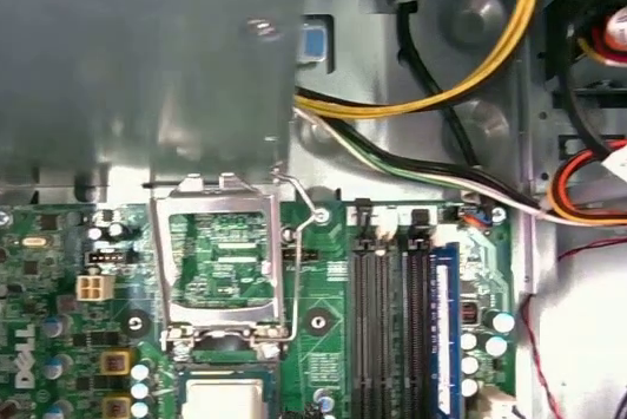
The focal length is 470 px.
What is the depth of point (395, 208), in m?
0.183
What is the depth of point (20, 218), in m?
0.194
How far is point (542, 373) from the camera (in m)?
0.202
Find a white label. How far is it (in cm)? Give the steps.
Location: (25, 335)
Opposite edges: (24, 329), (24, 388)
Apparent span = 388 - 329 = 59 px
Actual span: about 2.4 cm
Distance from the camera = focal length * actual span / apparent span = 470 * 2.4 / 59 = 19.1 cm
